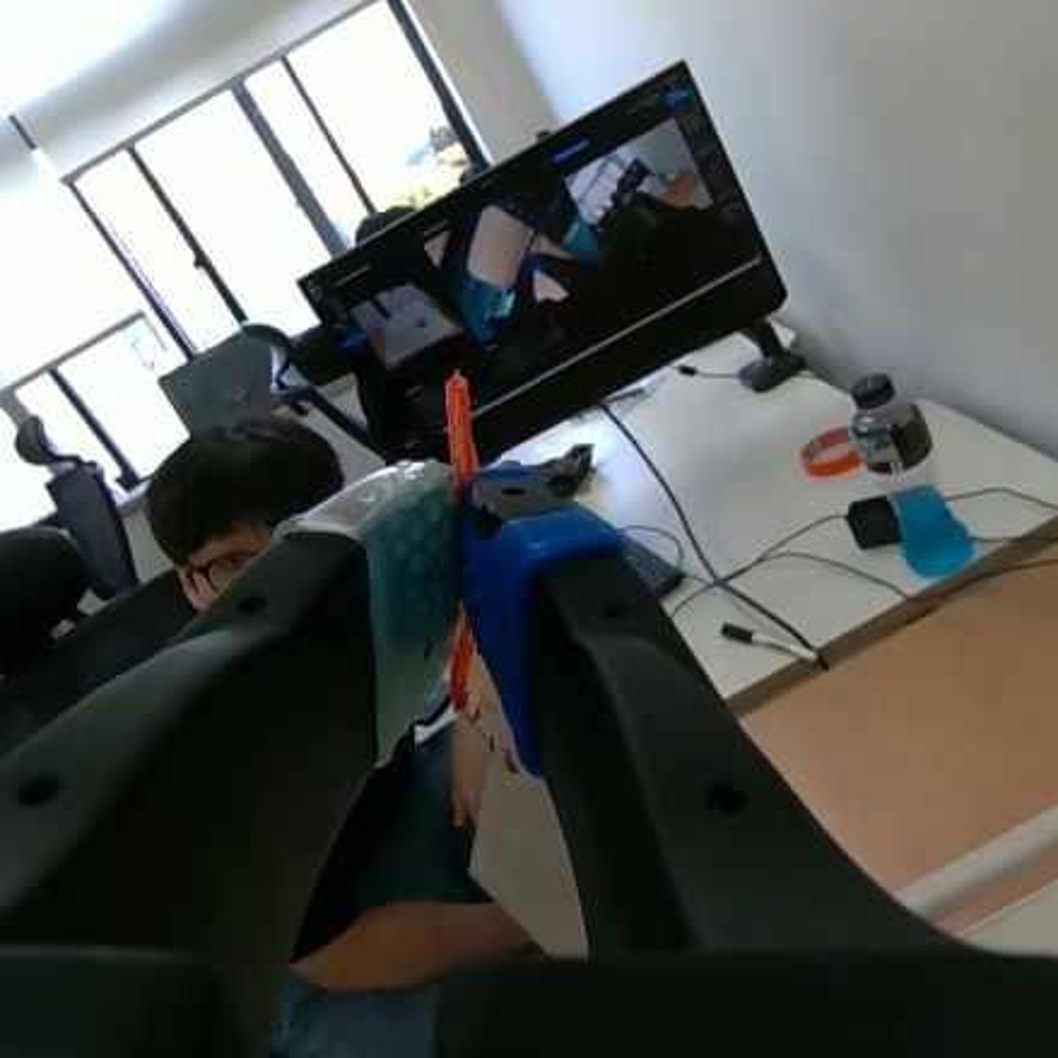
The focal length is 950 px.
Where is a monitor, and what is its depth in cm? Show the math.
Location: (601, 254)
Edge pixels: (356, 379), (735, 183)
Apparent span = √((735 − 356)² + (379 − 183)²) = 427 px
Actual span ≈ 60.9 cm
Distance = focal length × actual span ÷ apparent span = 950 × 60.9 ÷ 427 = 135.5 cm
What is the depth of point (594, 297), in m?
1.369
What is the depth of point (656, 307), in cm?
138.0
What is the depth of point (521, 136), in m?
3.098
